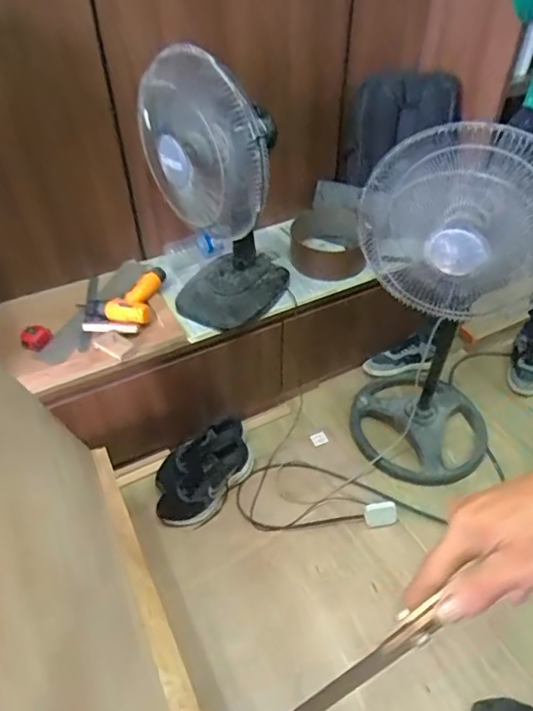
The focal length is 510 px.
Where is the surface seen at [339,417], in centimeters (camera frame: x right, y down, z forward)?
(23.4, 19.9, 163.2)

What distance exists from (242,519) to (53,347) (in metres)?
0.666

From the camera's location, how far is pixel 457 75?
157.7cm

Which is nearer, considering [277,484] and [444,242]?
[444,242]

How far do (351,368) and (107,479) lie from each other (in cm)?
94.5

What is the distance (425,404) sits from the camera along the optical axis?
152.7 cm

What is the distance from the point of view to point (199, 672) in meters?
1.088

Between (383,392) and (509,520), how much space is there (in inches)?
52.41

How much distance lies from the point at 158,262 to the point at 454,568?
1356 mm

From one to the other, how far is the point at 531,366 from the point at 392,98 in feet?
3.275

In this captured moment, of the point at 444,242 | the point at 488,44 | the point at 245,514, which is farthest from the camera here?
the point at 488,44

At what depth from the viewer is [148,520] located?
1.339 m

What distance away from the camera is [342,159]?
1.662 m

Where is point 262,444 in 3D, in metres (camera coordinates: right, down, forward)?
(-0.013, 0.266, 1.514)

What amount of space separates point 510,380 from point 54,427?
4.747 ft

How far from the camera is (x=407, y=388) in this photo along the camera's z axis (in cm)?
163.3

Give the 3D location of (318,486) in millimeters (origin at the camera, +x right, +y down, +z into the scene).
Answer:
(147, 367, 1424)

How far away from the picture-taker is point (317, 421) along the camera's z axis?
1602mm

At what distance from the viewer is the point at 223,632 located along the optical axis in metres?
1.160

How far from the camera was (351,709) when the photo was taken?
3.416 feet

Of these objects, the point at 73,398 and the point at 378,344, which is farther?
the point at 378,344

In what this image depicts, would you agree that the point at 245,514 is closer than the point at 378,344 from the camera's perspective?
Yes

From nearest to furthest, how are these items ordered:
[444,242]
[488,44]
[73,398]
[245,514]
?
[444,242], [73,398], [245,514], [488,44]
